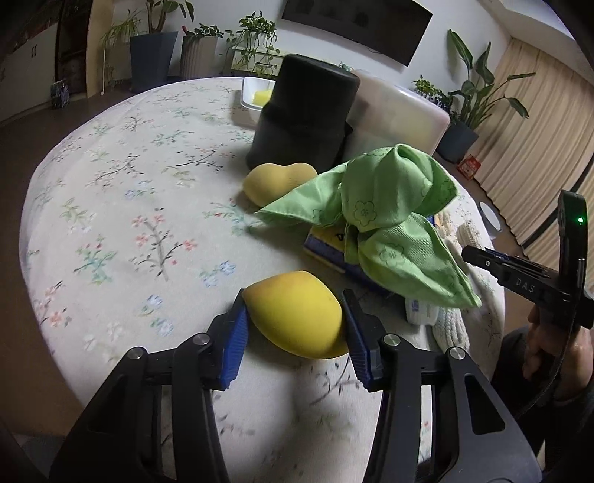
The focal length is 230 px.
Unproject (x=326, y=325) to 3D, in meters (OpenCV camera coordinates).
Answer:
(0.013, 0.037, 0.089)

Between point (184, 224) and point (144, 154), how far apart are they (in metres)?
0.11

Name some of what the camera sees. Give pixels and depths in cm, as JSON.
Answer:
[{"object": "round table", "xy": [111, 193], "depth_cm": 14.4}]

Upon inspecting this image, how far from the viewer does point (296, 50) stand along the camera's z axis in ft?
5.11

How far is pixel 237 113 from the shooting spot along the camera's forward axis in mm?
288

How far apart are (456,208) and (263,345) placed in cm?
36.7

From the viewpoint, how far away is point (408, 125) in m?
0.18

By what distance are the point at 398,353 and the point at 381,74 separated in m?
2.55

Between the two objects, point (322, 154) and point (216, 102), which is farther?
point (216, 102)

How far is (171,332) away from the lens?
0.10 metres

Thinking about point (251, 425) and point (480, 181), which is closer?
point (251, 425)

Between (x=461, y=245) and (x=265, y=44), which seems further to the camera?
(x=265, y=44)

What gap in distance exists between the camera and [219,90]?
0.35 metres

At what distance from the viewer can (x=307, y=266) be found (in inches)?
6.28

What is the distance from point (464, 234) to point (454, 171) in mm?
2606

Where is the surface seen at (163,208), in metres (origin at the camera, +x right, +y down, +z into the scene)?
(-0.099, -0.021, 0.152)

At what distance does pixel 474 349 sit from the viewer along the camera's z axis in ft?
0.48

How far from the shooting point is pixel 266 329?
0.09 metres
